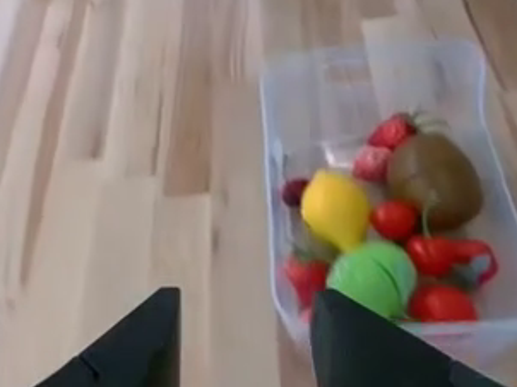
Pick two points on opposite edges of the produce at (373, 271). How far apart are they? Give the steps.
Physical size ≈ 4.1 cm
Opposite edges: (342, 255), (410, 292)
Apparent size = √((410 - 342)² + (292 - 255)²) = 77 px
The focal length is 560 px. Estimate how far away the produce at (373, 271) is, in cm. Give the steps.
Depth = focal length × physical size / apparent size = 560 × 4.1 / 77 = 29.8 cm
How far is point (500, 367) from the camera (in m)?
0.314
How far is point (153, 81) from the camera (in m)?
0.486
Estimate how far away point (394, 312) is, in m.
0.307
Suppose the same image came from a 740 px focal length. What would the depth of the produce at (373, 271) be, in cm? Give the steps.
Depth = focal length × physical size / apparent size = 740 × 4.1 / 77 = 39.4 cm
